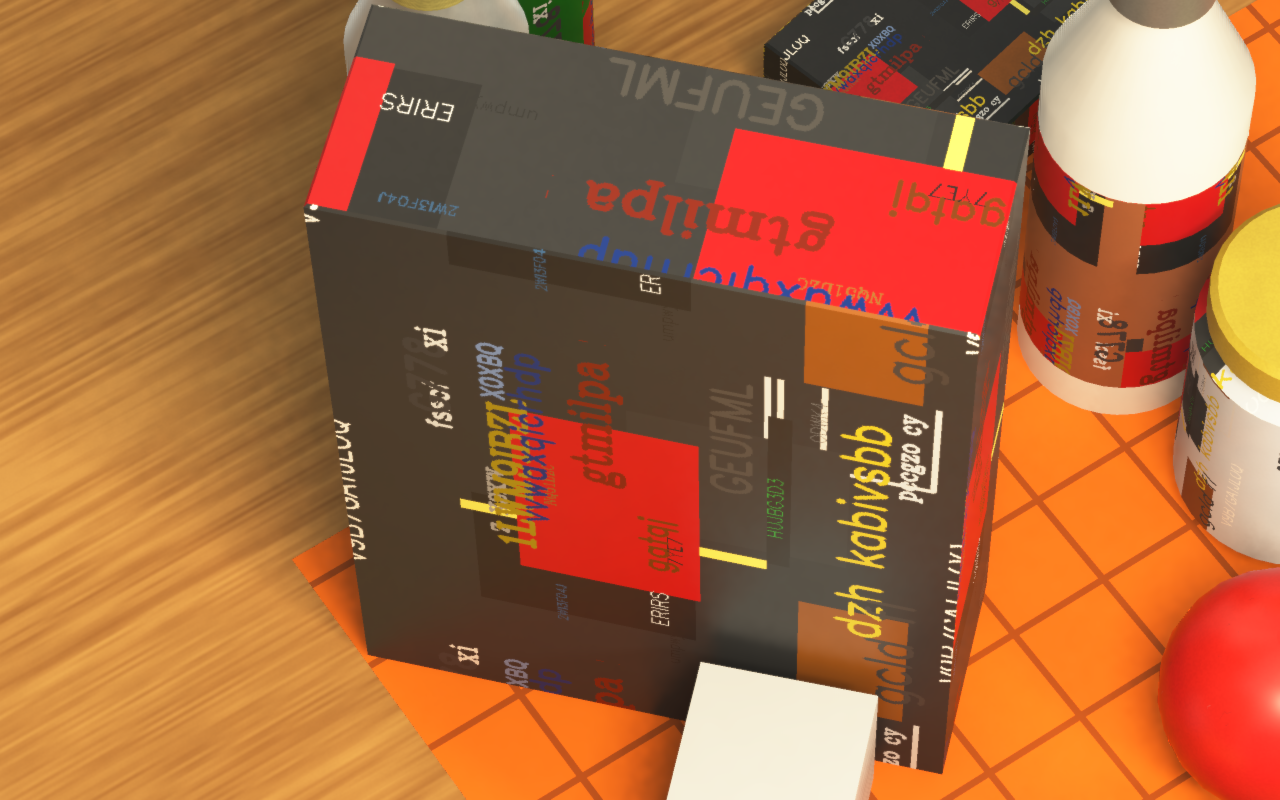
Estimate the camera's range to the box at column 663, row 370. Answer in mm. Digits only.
1127
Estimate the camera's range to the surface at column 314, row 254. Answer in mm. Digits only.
1120
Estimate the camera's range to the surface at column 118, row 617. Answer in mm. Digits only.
1305
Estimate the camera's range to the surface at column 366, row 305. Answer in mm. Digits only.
1135
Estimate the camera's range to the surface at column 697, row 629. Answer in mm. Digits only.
1236
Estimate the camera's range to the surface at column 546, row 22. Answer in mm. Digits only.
1335
